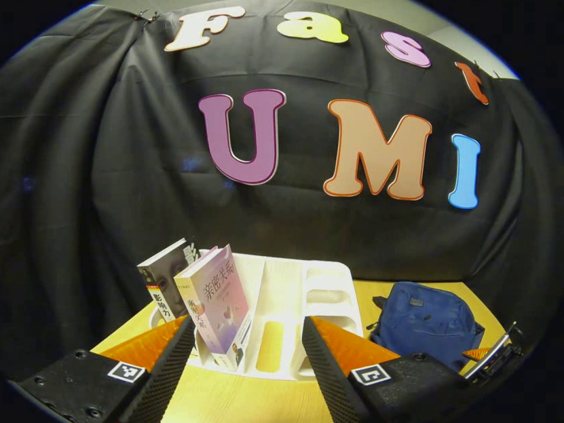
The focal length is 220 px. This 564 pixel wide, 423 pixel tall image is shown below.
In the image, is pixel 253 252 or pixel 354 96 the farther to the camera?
pixel 253 252

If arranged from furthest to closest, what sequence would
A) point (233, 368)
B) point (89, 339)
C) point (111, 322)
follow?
point (111, 322) → point (89, 339) → point (233, 368)

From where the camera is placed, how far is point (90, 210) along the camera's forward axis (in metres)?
0.478

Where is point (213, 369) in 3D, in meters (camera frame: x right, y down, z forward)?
(-0.120, 0.340, 0.293)

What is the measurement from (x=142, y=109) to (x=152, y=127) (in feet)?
0.280

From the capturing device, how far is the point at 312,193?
0.585 m

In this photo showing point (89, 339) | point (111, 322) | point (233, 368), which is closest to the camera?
point (233, 368)

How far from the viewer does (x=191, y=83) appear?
1.660ft

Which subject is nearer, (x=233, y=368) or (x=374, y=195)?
(x=233, y=368)

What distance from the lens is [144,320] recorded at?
14.70 inches

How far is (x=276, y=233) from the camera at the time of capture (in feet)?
2.113

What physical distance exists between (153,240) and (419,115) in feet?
3.057

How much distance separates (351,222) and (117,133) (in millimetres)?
781

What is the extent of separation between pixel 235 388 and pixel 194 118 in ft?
2.480

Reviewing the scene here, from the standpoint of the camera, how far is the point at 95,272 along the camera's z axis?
0.491 m

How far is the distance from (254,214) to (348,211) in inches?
10.62

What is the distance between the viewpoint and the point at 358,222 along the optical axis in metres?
0.609

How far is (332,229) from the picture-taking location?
2.044 ft

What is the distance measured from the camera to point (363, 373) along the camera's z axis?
61 millimetres

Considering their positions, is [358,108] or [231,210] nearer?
[358,108]

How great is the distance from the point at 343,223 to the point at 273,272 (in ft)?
0.908

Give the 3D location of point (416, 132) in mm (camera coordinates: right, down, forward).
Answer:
(386, -260, 492)

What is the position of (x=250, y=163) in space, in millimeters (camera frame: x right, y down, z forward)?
(-82, -147, 563)
